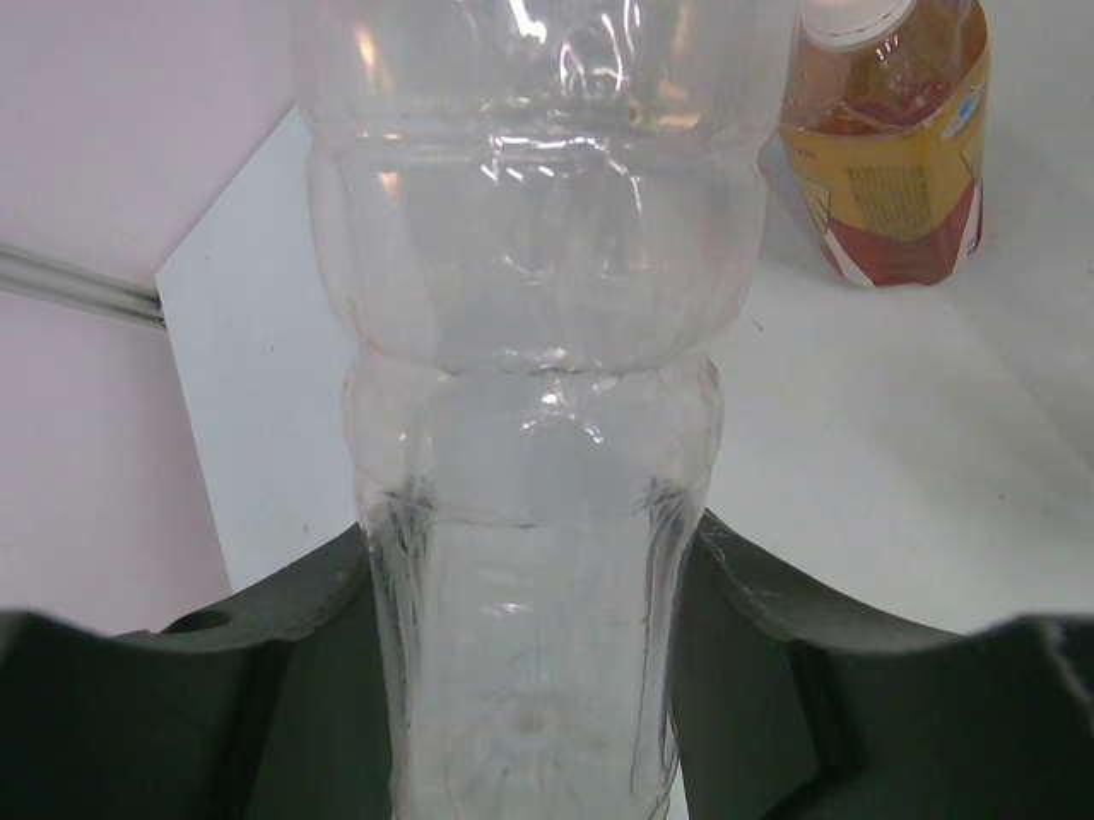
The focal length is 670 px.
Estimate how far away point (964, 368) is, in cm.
31.3
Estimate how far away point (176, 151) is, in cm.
62.5
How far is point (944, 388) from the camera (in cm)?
31.6
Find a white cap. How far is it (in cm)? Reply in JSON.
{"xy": [833, 33], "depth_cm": 19.5}
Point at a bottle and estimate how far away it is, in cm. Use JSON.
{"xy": [886, 86], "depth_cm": 20.6}
